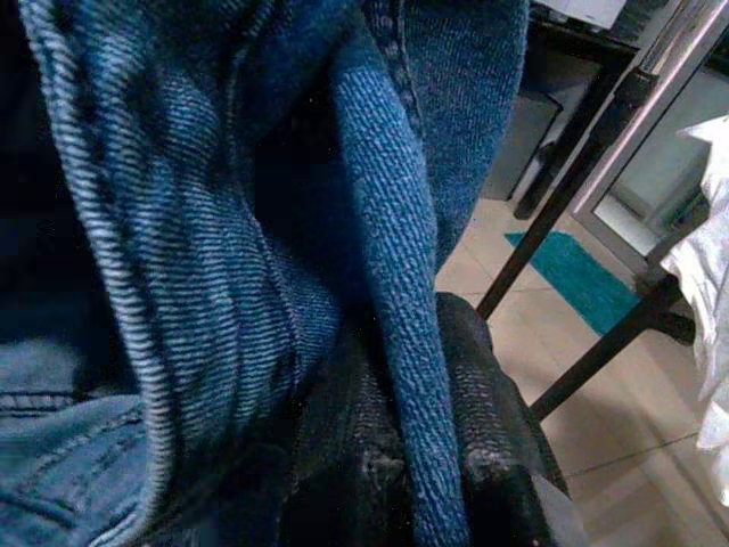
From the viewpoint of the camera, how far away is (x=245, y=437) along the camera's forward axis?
0.245 ft

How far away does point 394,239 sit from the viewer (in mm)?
62

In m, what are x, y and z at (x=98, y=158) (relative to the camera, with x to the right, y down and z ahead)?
(-0.031, -0.013, 0.054)

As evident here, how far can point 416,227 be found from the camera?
0.063m

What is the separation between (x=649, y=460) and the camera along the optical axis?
1052 millimetres

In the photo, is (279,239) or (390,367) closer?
(390,367)

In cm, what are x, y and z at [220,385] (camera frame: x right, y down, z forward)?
(-2.0, 1.6, 6.5)

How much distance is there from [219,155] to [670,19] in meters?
0.544

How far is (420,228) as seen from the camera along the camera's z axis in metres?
0.063

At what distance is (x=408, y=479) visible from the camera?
0.057m

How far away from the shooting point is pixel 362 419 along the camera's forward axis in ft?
0.191

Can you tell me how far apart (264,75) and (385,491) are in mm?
57

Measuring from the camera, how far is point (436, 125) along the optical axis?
0.308 feet

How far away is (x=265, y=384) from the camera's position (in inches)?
2.89

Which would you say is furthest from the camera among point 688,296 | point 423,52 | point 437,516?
point 688,296

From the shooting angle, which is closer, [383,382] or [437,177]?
[383,382]

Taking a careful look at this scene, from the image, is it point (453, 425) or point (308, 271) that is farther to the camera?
point (308, 271)

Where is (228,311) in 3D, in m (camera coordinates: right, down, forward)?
(-0.019, 0.006, 0.066)

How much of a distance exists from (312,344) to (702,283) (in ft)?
1.880

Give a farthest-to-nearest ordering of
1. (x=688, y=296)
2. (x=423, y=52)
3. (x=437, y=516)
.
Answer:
(x=688, y=296)
(x=423, y=52)
(x=437, y=516)

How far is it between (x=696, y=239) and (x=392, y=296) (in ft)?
1.938

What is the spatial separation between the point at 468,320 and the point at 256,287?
0.119 feet
